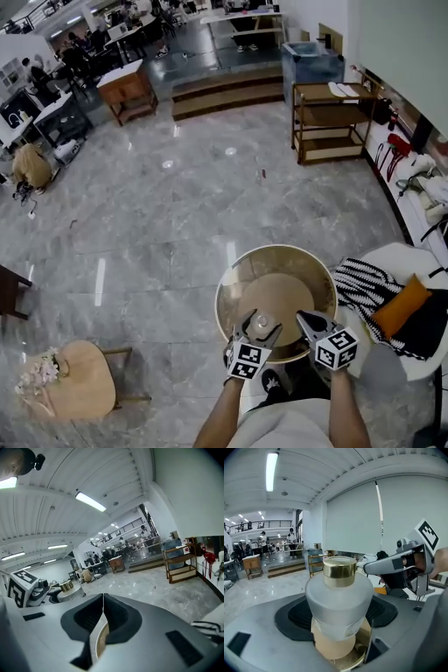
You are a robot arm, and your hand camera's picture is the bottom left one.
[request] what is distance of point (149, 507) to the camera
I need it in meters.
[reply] Approximately 2.452m.
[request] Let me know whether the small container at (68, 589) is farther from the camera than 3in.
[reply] Yep
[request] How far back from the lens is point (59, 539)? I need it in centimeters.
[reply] About 277.0cm.
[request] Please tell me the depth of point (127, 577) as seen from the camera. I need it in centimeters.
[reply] It's roughly 229.8cm from the lens.
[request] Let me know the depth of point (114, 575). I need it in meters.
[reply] Approximately 3.035m.
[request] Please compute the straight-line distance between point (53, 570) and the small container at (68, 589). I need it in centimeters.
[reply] The distance is about 521.6cm.
